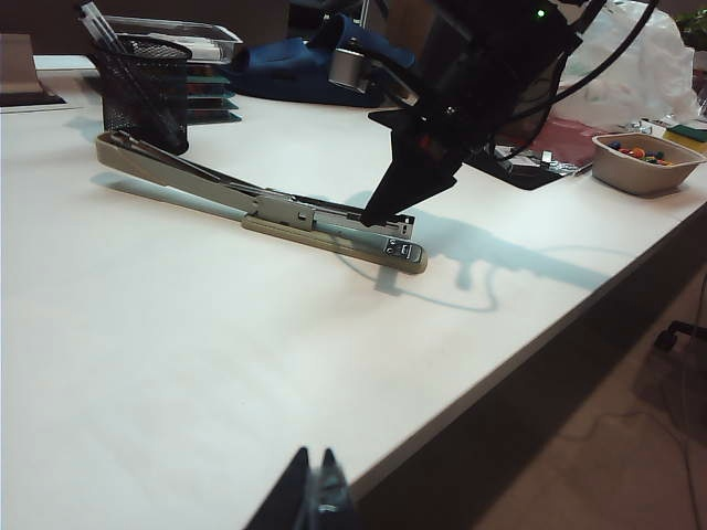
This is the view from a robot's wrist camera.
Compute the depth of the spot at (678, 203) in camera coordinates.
69.2 cm.
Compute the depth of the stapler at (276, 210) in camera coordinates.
41.9 cm.
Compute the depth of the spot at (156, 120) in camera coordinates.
50.0 cm.
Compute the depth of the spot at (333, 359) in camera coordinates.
31.3 cm.
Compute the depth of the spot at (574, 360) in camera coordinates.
152.0 cm.
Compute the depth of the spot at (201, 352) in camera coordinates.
29.7 cm.
